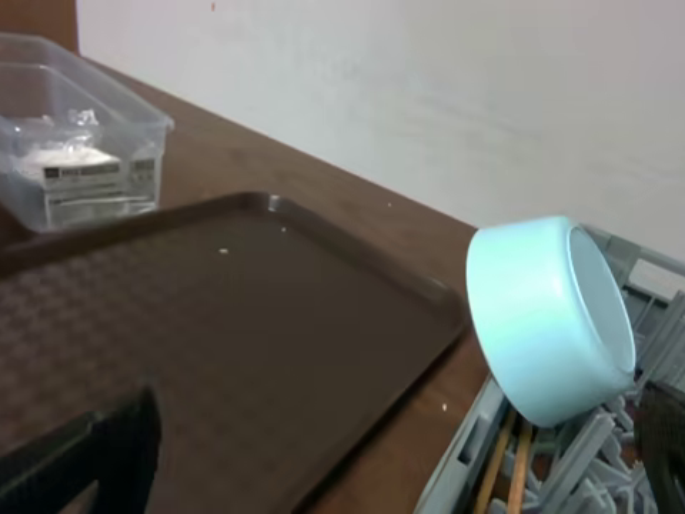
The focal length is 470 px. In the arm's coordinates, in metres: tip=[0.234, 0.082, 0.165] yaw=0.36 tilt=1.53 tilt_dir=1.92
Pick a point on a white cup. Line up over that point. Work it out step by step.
White cup: at (550, 313)
Where the gripper would land: below the image
Offset right in the image ≈ 0.076 m
Offset up in the image ≈ 0.108 m
Image right, in the arm's axes = (cos(yaw), sin(yaw)) = (cos(0.36), sin(0.36)) = (0.936, 0.352)
Image up, in the arm's axes = (-sin(yaw), cos(yaw)) = (-0.352, 0.936)
Move = offset right · image right + offset up · image up = 0.076 · (0.936, 0.352) + 0.108 · (-0.352, 0.936) = (0.033, 0.128) m
New position = tip + move = (0.234, 0.082) + (0.033, 0.128) = (0.267, 0.210) m
Distance to move = √(0.033² + 0.128²) = 0.132 m
Lined up before moving (within 0.02 m)? 0.132 ≥ 0.02, so no
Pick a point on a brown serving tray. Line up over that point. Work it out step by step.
Brown serving tray: at (220, 300)
Where the gripper would land: below the image
Offset right in the image ≈ -0.118 m
Offset up in the image ≈ 0.251 m
Image right, in the arm's axes = (cos(yaw), sin(yaw)) = (cos(0.36), sin(0.36)) = (0.936, 0.352)
Image up, in the arm's axes = (-sin(yaw), cos(yaw)) = (-0.352, 0.936)
Move = offset right · image right + offset up · image up = -0.118 · (0.936, 0.352) + 0.251 · (-0.352, 0.936) = (-0.199, 0.193) m
New position = tip + move = (0.234, 0.082) + (-0.199, 0.193) = (0.035, 0.275) m
Distance to move = √((-0.199)² + 0.193²) = 0.277 m
Lined up before moving (within 0.02 m)? 0.277 ≥ 0.02, so no
